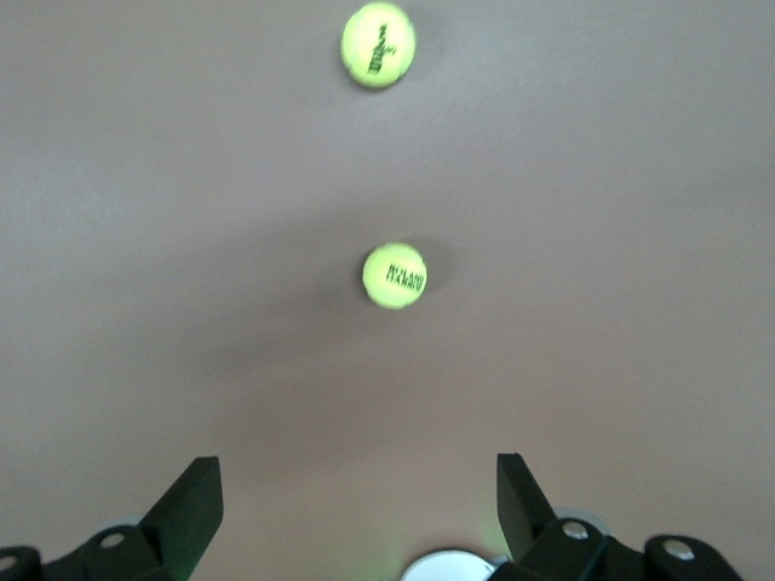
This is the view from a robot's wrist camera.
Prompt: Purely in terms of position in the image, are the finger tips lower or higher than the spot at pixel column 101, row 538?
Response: higher

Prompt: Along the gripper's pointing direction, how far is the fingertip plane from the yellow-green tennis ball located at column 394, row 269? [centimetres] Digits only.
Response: 33.1

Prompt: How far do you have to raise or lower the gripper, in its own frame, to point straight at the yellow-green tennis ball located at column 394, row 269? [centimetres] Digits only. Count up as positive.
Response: 4.6

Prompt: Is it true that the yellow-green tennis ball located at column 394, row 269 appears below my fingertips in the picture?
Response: no

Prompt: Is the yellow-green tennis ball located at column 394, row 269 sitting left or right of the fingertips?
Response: right

